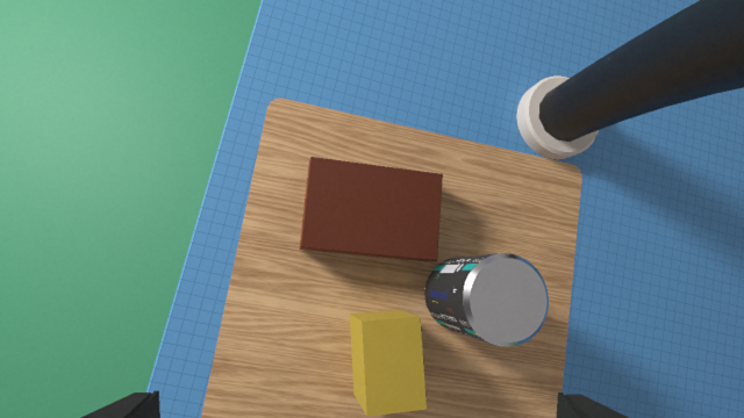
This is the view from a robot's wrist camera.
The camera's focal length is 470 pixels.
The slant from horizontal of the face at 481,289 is 0°.
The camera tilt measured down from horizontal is 77°.
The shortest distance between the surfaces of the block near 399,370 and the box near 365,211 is 5.0 cm.
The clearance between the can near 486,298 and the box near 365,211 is 1.0 cm.
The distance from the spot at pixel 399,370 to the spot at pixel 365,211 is 14.3 cm.
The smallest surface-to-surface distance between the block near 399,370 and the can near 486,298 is 2.6 cm.
